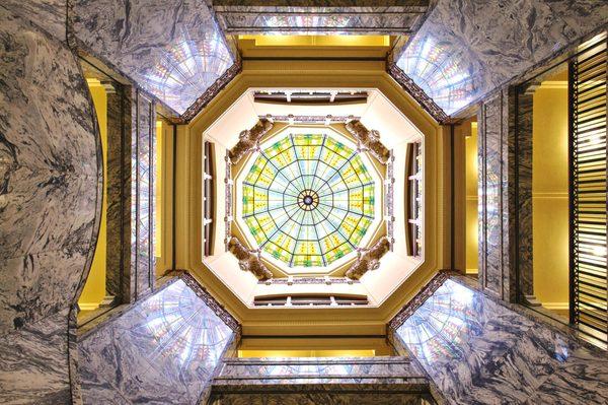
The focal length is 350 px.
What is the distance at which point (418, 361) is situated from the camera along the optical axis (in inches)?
315

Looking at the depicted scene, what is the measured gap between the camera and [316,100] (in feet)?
36.9

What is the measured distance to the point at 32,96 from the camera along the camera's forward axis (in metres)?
3.63

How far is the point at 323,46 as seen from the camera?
9.03m

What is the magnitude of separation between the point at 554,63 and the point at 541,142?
14.0 ft

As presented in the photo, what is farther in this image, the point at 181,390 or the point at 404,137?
the point at 404,137

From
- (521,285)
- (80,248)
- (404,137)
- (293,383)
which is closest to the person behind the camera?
(80,248)

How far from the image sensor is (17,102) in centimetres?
344

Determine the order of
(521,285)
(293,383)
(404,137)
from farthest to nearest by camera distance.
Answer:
(404,137), (293,383), (521,285)

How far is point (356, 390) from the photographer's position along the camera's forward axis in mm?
7422

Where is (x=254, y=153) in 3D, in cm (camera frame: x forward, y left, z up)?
(1396, 195, 193)

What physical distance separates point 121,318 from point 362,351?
26.6 feet

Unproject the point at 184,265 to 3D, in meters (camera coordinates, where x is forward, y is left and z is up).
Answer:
(9.23, 3.12, -1.65)

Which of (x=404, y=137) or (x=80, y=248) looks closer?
(x=80, y=248)

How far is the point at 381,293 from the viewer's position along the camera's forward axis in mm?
10578

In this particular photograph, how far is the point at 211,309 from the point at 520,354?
22.7 feet

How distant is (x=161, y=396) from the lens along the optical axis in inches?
231

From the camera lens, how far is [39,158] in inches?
146

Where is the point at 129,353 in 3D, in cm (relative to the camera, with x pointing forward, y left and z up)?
(552, 274, -237)

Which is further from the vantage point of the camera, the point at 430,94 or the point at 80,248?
the point at 430,94

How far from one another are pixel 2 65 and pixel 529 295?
776cm

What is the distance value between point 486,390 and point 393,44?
769 centimetres

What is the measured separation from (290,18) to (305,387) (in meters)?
7.75
